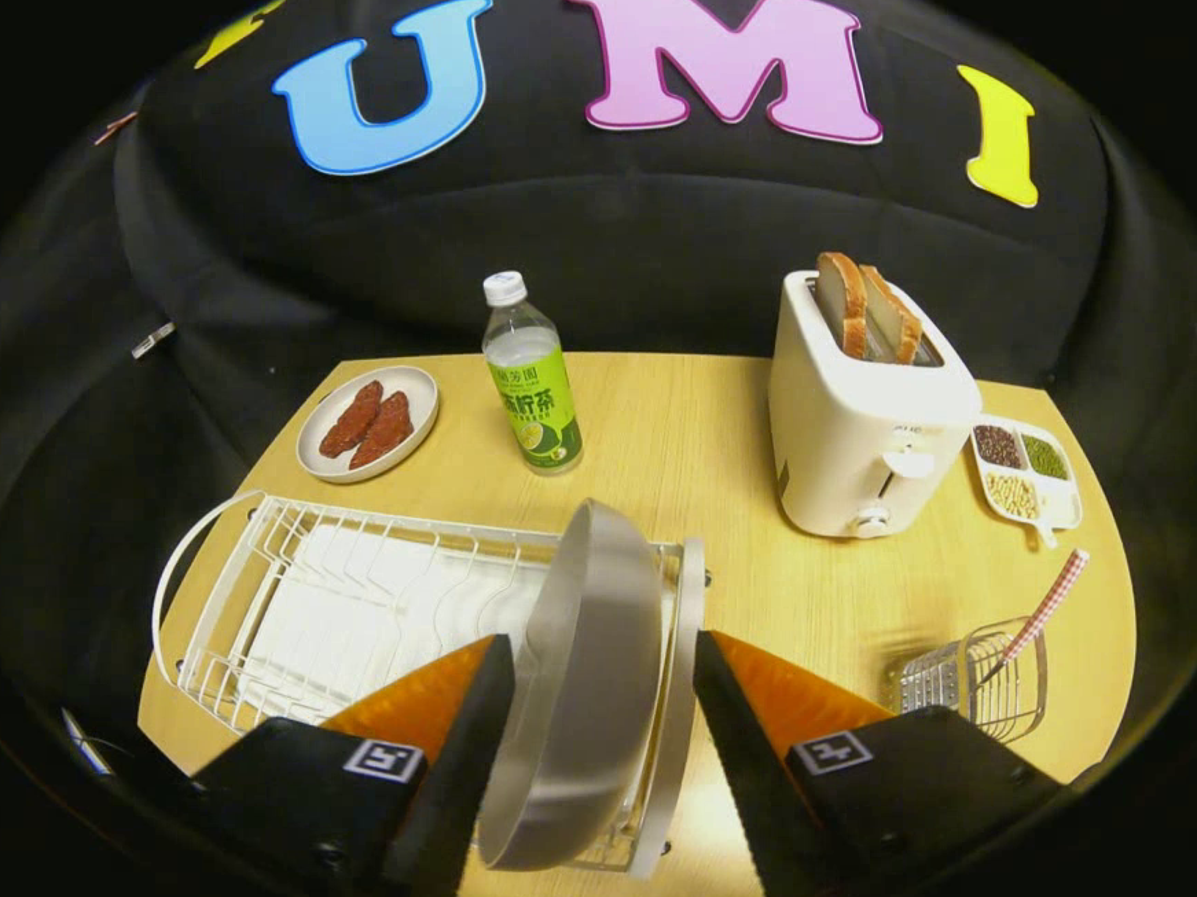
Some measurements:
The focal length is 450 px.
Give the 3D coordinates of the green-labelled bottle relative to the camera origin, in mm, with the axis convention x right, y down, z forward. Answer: (-57, -70, 338)
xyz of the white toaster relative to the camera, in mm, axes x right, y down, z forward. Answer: (157, -27, 236)
